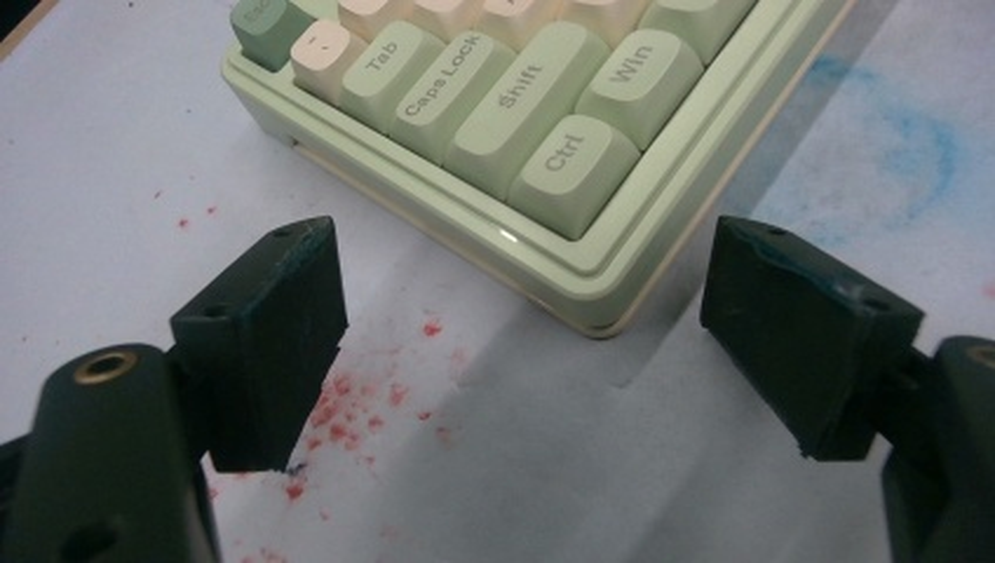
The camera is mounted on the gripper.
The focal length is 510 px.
estimated width of the Ctrl key located at 578,167: 17mm
distance camera to the keyboard: 106mm
